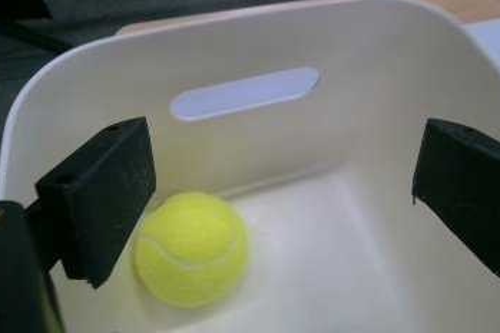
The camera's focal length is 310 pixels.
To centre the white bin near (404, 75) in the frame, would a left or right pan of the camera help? right
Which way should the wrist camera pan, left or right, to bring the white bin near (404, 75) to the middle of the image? right
